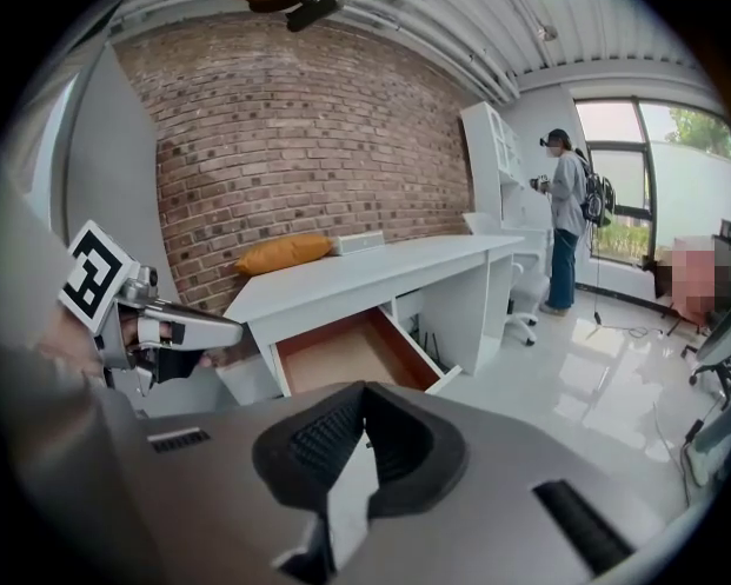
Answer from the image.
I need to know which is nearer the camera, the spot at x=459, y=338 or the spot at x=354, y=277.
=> spot at x=354, y=277
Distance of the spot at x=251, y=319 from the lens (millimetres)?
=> 243
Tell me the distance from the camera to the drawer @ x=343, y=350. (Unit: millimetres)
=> 493
